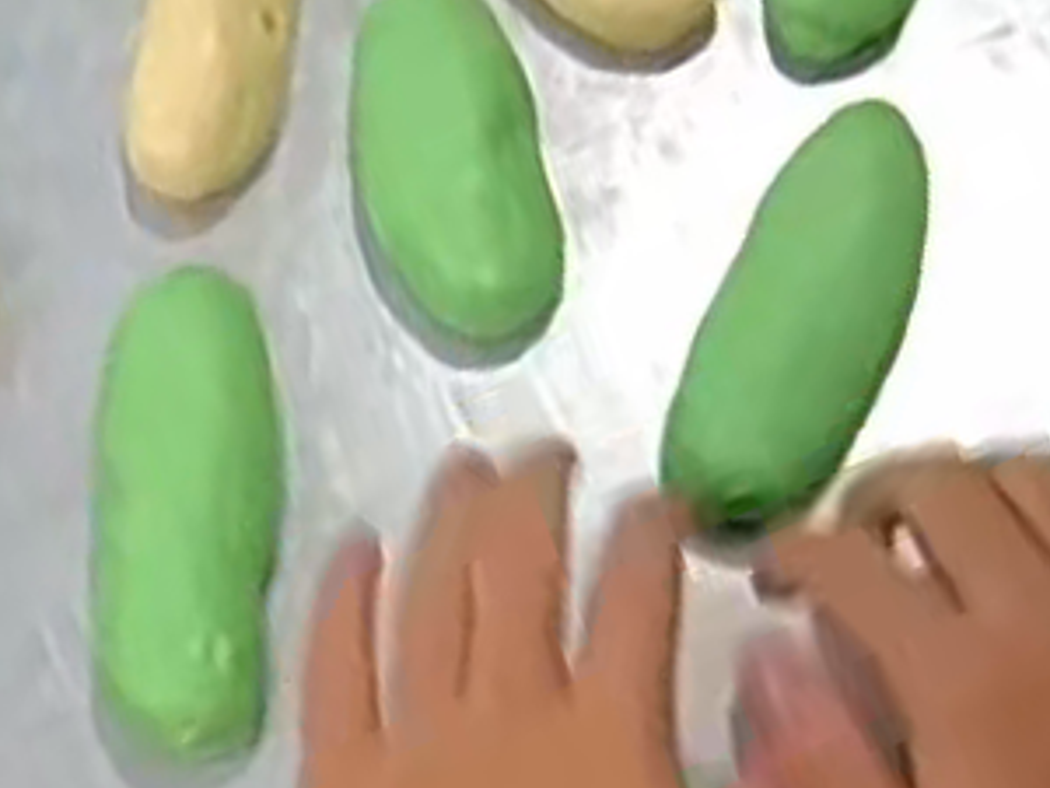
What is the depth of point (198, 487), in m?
0.525
